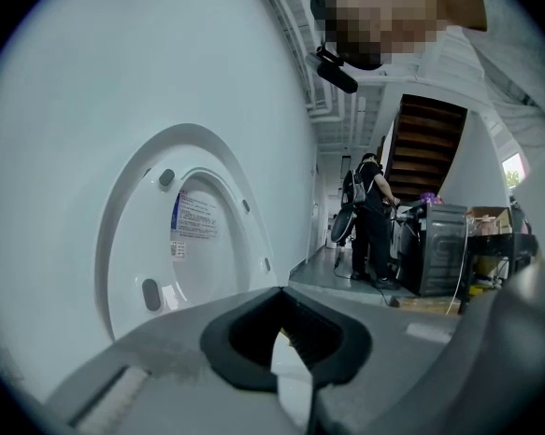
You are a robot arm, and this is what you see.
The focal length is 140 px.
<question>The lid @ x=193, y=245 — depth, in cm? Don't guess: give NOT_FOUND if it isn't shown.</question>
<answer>About 28 centimetres</answer>
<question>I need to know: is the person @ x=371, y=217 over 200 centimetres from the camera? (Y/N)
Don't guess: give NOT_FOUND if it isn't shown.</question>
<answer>N</answer>
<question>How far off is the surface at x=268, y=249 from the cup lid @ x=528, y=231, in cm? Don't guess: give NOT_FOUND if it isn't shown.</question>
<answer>NOT_FOUND</answer>
